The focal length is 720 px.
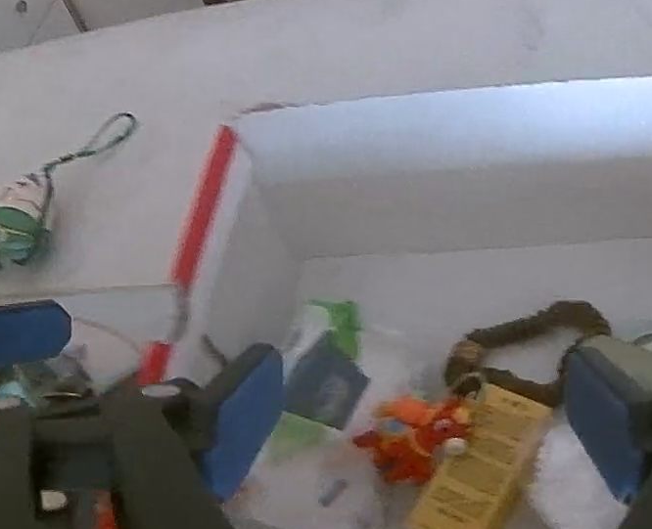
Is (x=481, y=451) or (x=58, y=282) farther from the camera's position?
(x=58, y=282)

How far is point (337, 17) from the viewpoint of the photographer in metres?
0.569

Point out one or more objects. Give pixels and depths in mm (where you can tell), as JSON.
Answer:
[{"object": "red toy horse", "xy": [415, 429], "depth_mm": 308}, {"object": "yellow packet", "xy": [479, 463], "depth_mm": 294}, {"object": "box", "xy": [590, 168], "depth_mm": 334}, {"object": "small cylinder toy", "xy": [635, 361]}, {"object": "tassel", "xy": [19, 224], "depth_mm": 476}, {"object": "brown braided ring", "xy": [523, 336]}]

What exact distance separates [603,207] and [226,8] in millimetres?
414

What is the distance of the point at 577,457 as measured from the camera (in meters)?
0.282

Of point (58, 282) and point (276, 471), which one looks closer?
point (276, 471)

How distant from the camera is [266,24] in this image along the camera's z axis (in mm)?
591

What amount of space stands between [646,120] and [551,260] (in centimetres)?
10.0

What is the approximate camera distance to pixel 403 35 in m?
0.532

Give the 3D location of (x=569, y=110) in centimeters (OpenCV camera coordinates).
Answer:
(10.8, -6.8, 31.0)

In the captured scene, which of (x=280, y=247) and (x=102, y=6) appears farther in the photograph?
(x=102, y=6)

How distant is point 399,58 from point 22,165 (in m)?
0.327

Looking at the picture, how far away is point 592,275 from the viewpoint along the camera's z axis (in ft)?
1.195

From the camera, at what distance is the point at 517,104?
1.028ft

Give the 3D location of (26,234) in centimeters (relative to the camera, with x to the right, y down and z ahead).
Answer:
(-20.7, -1.7, 47.5)

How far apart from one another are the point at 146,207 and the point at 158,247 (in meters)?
0.041

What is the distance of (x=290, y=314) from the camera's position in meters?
0.410

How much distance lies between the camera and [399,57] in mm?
519
